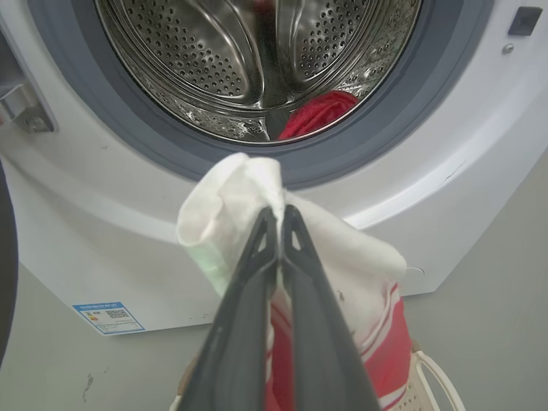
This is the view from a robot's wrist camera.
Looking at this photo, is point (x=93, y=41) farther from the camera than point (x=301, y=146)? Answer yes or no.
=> No
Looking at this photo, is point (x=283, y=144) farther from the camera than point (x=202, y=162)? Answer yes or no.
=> Yes
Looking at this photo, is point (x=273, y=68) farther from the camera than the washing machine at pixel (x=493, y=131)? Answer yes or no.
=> Yes
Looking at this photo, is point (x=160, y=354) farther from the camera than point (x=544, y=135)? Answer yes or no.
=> Yes
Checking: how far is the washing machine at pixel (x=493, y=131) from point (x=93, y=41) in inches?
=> 14.7 inches
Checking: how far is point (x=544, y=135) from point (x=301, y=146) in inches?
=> 10.4 inches
